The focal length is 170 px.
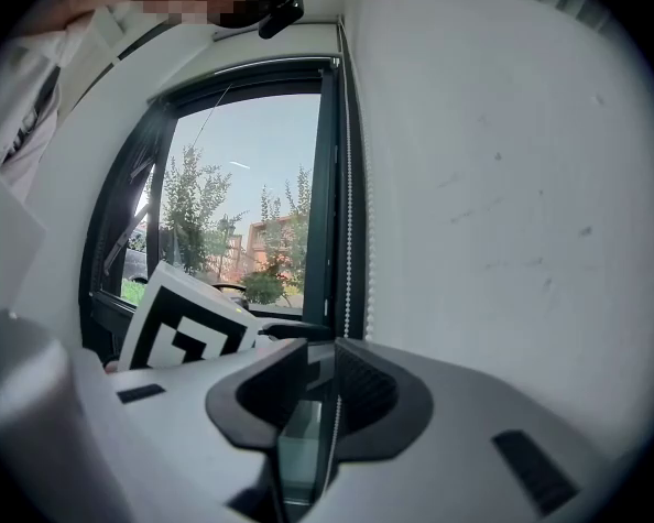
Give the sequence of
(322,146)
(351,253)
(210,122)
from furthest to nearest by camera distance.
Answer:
(210,122)
(322,146)
(351,253)

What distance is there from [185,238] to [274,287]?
37.3cm

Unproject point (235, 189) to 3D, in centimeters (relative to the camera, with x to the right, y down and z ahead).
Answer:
(-28.9, -22.5, 45.5)

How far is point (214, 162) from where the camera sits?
0.448 m

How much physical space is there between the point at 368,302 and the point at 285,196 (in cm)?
39.3

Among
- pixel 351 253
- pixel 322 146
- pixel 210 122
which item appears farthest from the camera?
pixel 210 122

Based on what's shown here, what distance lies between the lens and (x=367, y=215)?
0.709 feet

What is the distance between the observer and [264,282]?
47.3 centimetres

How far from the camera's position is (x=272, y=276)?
18.60 inches

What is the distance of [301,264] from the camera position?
1.533ft

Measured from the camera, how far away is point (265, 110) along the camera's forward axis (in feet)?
1.441

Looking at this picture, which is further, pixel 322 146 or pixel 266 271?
pixel 266 271

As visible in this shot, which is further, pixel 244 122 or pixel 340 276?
pixel 244 122

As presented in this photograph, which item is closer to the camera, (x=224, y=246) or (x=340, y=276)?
(x=340, y=276)

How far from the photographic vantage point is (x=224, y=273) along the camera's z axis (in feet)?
1.555

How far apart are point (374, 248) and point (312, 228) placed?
0.105 m

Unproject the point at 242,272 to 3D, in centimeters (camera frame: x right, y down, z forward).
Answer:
(-25.6, 3.5, 47.2)

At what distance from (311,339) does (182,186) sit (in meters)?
0.677

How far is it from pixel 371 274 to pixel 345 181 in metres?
0.142

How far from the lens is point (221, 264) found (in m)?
0.472

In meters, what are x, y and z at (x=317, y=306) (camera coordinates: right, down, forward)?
(-0.013, 0.065, 0.235)

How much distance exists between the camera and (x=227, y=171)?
1.480ft

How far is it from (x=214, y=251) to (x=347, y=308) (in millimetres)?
479
